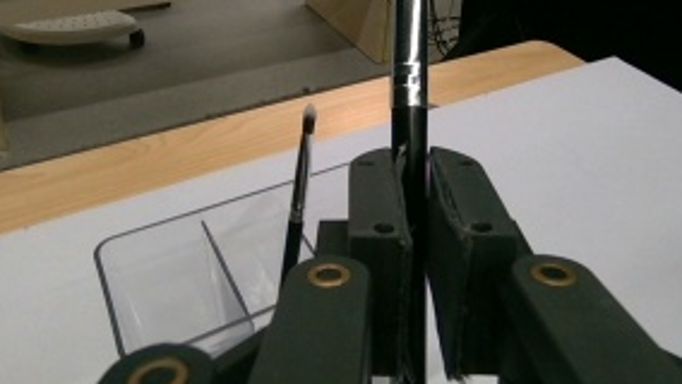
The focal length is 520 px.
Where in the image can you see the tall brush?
(407, 56)

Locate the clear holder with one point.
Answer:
(162, 284)

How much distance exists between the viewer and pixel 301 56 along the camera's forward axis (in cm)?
180.7

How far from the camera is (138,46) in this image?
1.792m

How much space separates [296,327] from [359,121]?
1.427ft

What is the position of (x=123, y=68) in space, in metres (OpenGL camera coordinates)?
(-0.703, 0.402, -1.690)

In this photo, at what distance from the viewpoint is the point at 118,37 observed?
5.642 feet

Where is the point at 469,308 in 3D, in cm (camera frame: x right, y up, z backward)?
(2.0, -1.8, -7.9)

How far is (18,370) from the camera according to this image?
0.277 meters

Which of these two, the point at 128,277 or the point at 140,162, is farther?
the point at 140,162

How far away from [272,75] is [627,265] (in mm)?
1476

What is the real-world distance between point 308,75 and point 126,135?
599 millimetres

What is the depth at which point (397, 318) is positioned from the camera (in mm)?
79

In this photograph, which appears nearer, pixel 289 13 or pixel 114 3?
pixel 114 3

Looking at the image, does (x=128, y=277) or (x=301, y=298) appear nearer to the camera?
(x=301, y=298)

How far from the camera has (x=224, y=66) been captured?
173.2cm

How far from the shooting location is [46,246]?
33.8 centimetres

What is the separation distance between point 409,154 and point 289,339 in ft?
0.136

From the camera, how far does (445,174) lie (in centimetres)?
9.2
